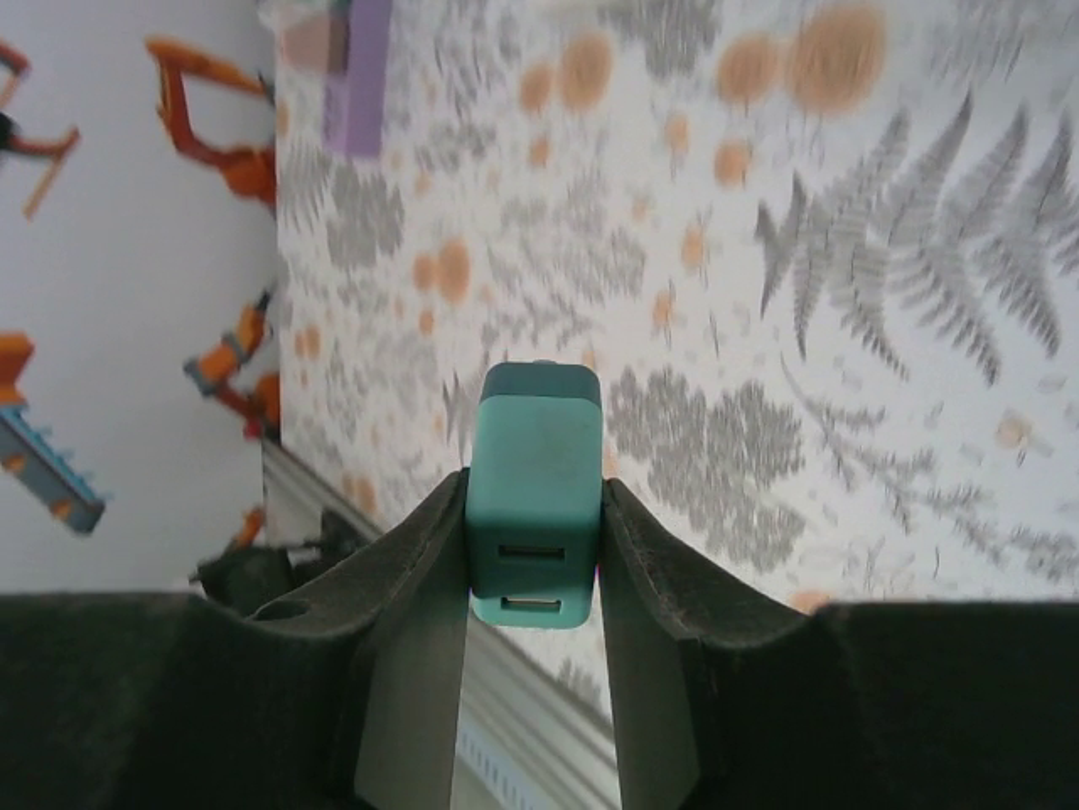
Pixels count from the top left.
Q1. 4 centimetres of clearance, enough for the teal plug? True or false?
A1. True

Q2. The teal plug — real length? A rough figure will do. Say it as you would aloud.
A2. Six centimetres

